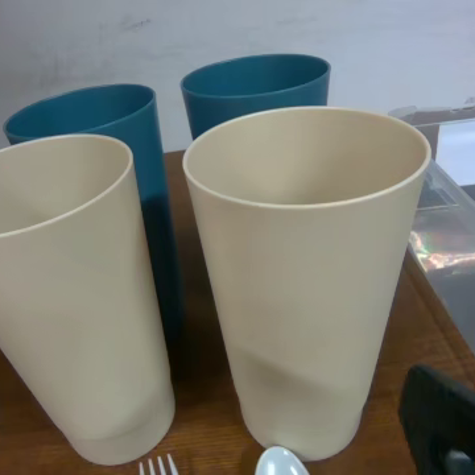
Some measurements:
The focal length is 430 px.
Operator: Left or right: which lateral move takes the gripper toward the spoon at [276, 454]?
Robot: right
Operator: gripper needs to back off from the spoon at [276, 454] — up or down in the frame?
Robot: up
